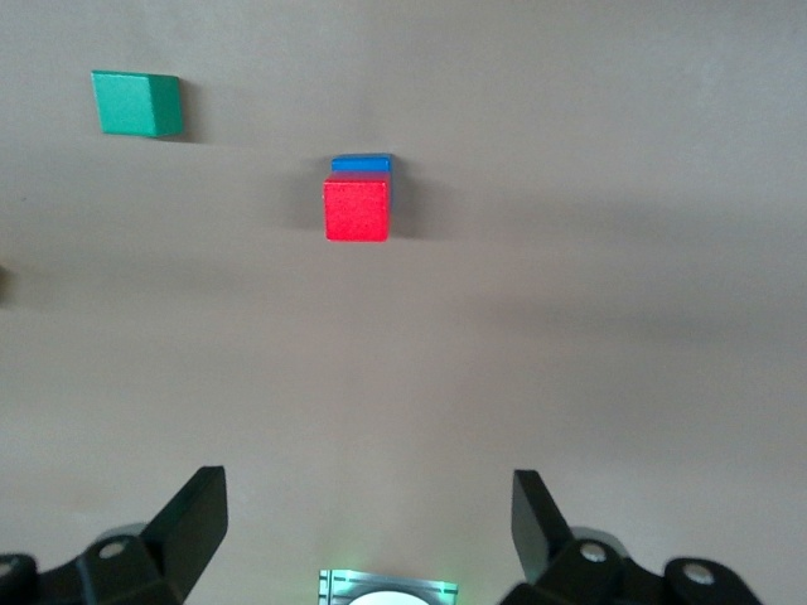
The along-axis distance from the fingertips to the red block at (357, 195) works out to 24 cm.
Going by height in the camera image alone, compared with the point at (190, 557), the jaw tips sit higher.
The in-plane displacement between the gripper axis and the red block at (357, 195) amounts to 3 cm left and 12 cm up.
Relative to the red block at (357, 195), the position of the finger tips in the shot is lower.
